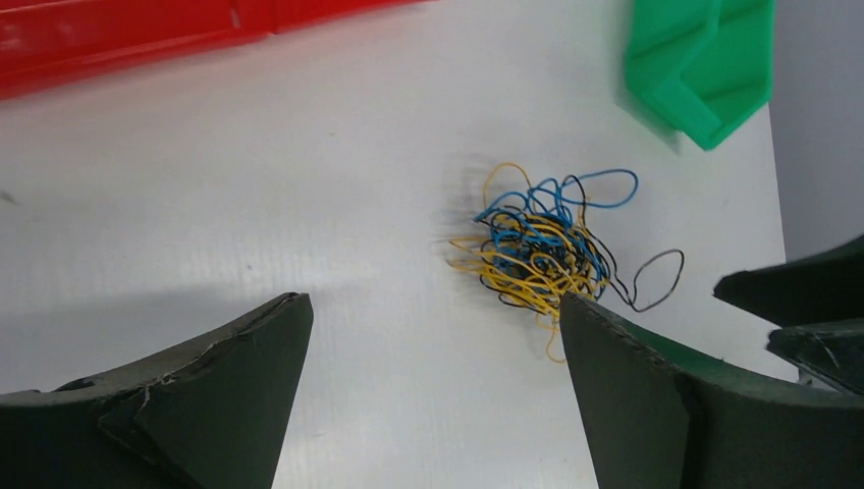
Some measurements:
Input: fingers to the R-hand red bin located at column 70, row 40 how far
Round it.
Output: About 0.15 m straight-line.
